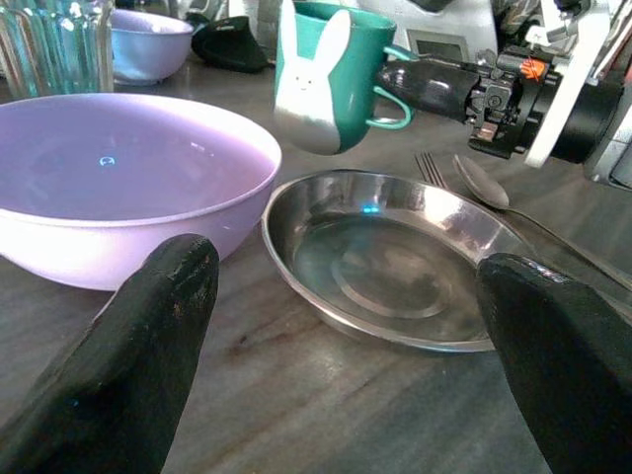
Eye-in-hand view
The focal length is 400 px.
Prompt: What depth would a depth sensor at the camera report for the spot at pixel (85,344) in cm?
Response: 6.0 centimeters

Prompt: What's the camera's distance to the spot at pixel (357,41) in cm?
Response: 23.7 centimeters

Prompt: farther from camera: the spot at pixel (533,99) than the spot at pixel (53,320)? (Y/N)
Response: Y

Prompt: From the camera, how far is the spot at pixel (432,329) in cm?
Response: 19.6 centimeters

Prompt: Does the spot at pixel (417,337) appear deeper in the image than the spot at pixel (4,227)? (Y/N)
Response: Y

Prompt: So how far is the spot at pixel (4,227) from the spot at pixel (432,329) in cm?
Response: 17.7 centimeters

